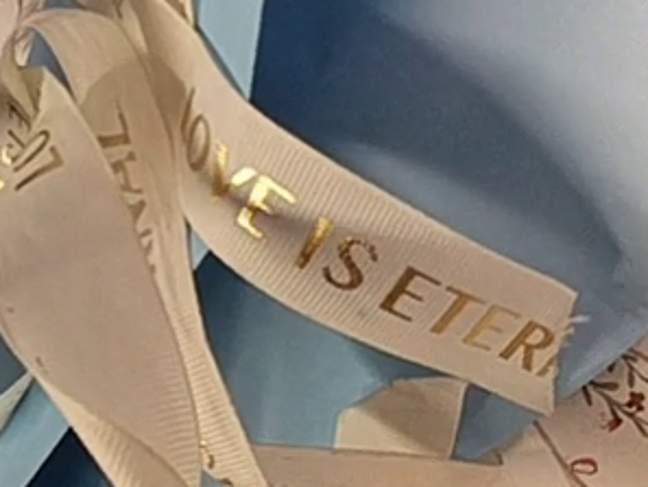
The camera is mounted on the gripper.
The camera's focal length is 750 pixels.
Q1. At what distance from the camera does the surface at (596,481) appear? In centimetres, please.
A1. It's 14.5 cm away.

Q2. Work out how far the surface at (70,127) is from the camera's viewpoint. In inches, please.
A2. It's roughly 4.5 in from the lens.

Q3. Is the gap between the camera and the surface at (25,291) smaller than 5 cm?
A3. No.

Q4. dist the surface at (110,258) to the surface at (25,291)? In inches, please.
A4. That's roughly 0.5 in.

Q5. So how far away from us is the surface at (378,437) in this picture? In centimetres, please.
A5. Depth: 14.4 cm.

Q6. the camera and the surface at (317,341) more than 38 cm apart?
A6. No.

